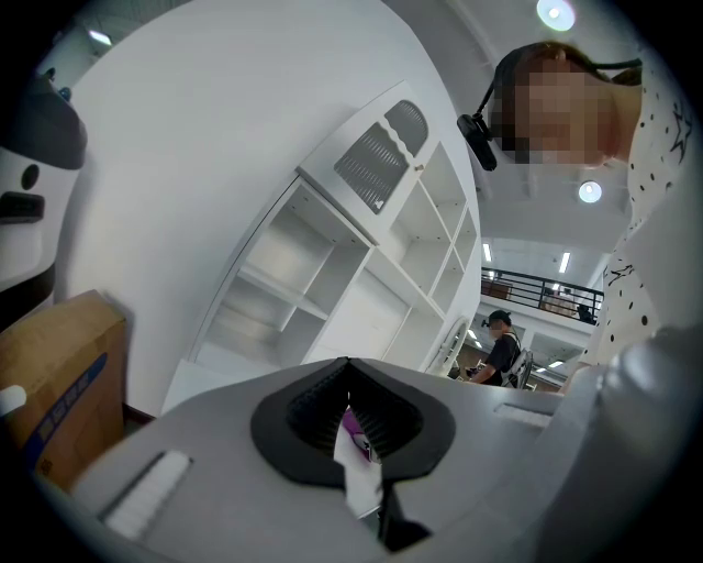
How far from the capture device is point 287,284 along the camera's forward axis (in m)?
0.579

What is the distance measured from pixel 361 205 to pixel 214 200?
398 mm

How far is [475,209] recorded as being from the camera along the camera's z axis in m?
1.446

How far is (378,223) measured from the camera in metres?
0.448

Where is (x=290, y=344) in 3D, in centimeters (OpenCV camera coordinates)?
(-20.0, 22.4, 50.5)

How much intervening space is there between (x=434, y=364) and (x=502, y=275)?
3.860m

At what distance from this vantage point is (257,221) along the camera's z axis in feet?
0.991

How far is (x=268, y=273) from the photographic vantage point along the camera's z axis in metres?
0.538

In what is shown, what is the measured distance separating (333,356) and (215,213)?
75.7 centimetres

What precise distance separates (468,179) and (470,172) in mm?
154

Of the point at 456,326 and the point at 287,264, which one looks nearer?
the point at 287,264

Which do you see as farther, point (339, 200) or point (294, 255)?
point (294, 255)

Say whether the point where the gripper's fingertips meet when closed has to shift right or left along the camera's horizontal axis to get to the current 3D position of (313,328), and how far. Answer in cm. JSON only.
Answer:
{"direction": "left", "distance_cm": 11.7}

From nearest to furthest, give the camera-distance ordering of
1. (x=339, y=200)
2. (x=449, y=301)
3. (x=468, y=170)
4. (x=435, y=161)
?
(x=339, y=200) → (x=435, y=161) → (x=449, y=301) → (x=468, y=170)

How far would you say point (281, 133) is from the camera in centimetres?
39.4

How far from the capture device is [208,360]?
0.298 m

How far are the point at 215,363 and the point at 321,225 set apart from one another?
0.490 m

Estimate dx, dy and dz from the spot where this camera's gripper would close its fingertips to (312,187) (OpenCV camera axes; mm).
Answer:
(-96, -258, 235)

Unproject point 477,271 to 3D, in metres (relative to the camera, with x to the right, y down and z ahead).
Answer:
(1.558, -0.073, 1.756)

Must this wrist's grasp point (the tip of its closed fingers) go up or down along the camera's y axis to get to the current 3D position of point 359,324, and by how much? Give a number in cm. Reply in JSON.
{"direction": "down", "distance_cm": 19.6}

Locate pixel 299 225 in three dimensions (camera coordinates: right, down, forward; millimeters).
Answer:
(-186, -183, 564)

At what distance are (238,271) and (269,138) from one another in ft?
1.360

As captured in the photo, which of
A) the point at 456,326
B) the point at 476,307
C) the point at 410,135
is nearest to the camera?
the point at 410,135

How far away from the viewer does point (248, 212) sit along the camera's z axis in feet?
1.317

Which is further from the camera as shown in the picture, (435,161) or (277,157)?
(435,161)

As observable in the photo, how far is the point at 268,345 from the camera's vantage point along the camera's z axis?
1.812ft

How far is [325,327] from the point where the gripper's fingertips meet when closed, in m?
0.348
